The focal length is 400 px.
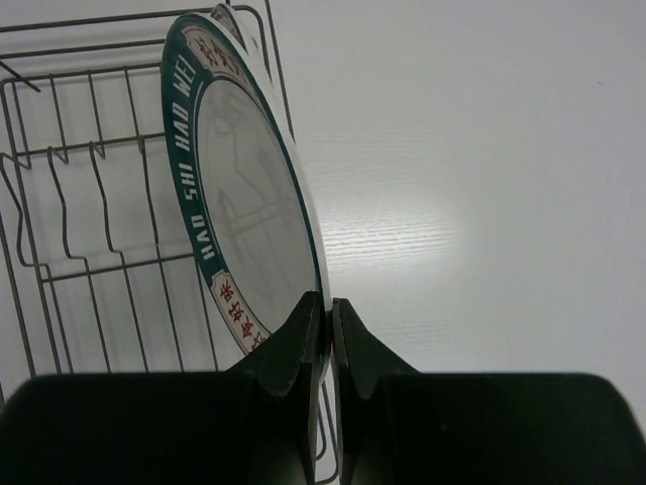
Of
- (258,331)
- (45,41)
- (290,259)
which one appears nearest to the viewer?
(290,259)

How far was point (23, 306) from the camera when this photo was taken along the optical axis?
0.356 metres

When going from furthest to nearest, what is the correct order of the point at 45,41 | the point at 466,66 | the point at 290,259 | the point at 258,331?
the point at 466,66
the point at 45,41
the point at 258,331
the point at 290,259

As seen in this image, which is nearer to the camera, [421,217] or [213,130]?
[213,130]

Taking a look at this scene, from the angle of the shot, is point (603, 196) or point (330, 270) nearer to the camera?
point (330, 270)

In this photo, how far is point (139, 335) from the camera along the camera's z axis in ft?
1.207

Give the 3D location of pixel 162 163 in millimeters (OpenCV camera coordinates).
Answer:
(-156, -78, 367)

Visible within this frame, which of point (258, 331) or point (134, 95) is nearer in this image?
point (258, 331)

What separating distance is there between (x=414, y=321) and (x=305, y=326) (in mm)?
316

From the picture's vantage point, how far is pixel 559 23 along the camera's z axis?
0.425 metres

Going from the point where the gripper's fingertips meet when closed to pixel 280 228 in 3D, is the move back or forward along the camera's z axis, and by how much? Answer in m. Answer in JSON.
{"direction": "forward", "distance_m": 0.034}

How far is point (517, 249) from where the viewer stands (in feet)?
1.388

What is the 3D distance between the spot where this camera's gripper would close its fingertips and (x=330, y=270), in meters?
0.245

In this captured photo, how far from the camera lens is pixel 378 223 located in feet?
1.313

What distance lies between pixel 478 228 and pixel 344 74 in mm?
209

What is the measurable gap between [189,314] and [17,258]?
159 millimetres

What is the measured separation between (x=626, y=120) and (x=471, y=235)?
22.6 cm

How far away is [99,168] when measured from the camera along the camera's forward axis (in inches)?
14.16

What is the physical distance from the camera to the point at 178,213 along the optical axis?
368 millimetres

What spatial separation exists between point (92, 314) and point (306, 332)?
1.106 ft

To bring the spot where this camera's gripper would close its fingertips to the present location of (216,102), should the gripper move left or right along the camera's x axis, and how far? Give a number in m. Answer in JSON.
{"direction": "left", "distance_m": 0.049}

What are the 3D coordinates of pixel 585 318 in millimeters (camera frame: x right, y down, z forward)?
(284, 80, 437)

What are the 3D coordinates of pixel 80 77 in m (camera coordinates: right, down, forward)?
(-0.227, -0.154, 0.356)

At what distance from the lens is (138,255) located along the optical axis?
14.40 inches

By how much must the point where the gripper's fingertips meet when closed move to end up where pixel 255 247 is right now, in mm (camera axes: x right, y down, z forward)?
(-35, -22, 55)

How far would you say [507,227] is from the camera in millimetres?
421

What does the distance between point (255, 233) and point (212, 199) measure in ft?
0.128
